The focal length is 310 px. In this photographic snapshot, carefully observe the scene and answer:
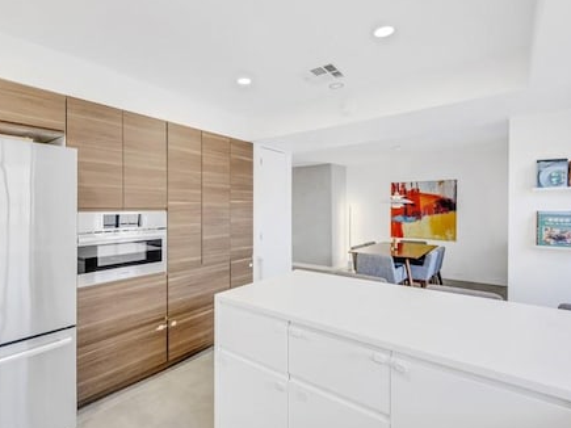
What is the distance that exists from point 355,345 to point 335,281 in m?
0.83

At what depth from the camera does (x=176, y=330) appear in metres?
2.78

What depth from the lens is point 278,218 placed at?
4.29 meters

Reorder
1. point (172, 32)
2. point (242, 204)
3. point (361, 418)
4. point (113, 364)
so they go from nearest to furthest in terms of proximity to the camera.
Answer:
point (361, 418) → point (172, 32) → point (113, 364) → point (242, 204)

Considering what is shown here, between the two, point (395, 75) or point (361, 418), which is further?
point (395, 75)

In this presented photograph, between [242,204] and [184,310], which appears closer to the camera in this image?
[184,310]

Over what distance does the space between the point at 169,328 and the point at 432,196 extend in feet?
18.1

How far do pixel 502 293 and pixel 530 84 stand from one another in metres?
4.33

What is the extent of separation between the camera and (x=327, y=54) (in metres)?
2.28

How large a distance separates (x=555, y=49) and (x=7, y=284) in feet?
10.5

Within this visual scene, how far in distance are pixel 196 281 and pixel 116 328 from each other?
847mm

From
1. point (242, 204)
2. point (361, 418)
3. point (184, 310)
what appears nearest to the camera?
point (361, 418)

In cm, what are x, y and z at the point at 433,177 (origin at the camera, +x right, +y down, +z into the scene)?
(281, -71, 637)

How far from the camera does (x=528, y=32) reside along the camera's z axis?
2.07 m

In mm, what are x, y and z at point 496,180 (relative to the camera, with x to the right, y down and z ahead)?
(3616, -591, 5840)

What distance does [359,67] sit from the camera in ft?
8.18

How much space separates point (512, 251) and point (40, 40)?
13.5ft

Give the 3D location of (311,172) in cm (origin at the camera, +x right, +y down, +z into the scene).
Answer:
(55, -97, 735)

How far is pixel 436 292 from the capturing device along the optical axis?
198 cm

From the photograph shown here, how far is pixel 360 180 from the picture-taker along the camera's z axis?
7312 millimetres

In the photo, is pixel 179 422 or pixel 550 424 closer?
pixel 550 424

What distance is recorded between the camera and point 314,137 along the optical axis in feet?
11.9

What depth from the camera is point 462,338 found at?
1318mm
